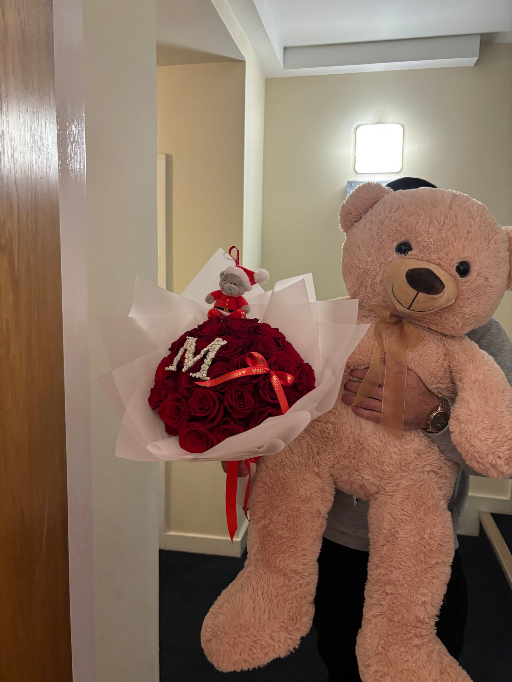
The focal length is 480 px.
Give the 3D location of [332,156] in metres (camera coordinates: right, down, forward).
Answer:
(0.43, -1.04, 2.70)

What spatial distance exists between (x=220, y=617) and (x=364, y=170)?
7.86 feet

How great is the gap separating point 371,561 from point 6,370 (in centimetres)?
69

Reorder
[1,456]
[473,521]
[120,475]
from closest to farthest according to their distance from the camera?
1. [1,456]
2. [120,475]
3. [473,521]

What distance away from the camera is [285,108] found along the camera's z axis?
2.72 m

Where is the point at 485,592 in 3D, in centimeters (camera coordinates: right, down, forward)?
(110, 121, 232)

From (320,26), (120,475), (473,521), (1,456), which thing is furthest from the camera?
(473,521)

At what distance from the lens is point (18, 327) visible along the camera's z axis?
2.35ft

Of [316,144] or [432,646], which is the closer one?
[432,646]

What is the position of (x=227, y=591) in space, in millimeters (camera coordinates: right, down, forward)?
(-51, 449, 862)

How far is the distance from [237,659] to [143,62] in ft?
4.31

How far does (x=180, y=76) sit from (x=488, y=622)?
9.34ft

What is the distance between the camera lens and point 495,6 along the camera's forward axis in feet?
7.07

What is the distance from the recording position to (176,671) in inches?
72.0

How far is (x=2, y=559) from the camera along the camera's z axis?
683 mm

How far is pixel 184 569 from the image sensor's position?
2.47 meters

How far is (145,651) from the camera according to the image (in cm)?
132

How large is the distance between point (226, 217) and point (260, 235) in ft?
1.73

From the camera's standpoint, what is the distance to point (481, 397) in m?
0.82

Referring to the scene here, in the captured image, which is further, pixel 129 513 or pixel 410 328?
pixel 129 513

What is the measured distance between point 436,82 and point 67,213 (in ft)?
7.87

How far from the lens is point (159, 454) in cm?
65

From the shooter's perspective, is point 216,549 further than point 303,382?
Yes
